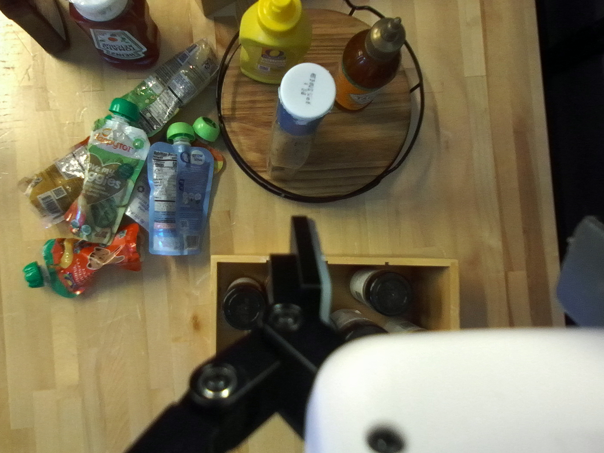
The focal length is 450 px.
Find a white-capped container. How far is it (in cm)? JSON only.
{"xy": [308, 85], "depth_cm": 33.3}
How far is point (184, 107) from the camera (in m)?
0.556
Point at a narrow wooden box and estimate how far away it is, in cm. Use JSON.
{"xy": [432, 276], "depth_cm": 49.3}
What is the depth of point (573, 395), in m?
0.074
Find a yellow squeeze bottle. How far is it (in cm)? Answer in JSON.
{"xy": [276, 31], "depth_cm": 40.7}
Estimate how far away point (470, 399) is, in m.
0.075
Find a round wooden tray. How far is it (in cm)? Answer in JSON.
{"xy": [360, 142], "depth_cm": 54.2}
